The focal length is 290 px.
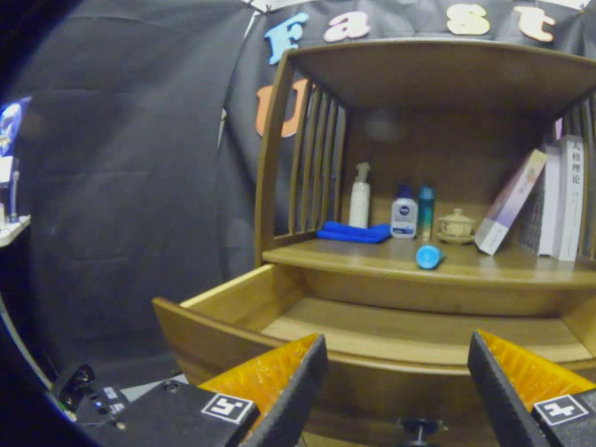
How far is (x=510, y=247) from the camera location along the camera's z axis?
48.8 centimetres

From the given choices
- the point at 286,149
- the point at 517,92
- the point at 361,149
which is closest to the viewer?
the point at 517,92

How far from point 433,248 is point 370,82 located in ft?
1.327

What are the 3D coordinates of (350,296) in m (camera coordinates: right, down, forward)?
(0.090, 0.152, 0.499)

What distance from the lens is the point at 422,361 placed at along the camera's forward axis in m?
0.295

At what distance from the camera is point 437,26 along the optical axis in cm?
93.6

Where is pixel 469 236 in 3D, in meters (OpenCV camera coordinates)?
(0.364, 0.033, 0.533)

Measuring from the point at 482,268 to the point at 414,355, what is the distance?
17.4cm

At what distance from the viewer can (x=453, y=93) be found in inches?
18.60

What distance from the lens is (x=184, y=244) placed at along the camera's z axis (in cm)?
114.5

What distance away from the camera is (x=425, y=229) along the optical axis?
620 mm

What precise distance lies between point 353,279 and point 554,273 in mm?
336

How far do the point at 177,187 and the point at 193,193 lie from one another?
8.6 cm

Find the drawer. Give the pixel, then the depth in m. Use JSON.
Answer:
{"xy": [397, 336], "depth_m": 0.368}

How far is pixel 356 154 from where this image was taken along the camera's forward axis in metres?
0.712

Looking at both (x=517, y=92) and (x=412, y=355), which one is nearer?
(x=412, y=355)

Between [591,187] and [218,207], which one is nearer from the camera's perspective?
[591,187]

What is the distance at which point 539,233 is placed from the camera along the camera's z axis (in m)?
0.391
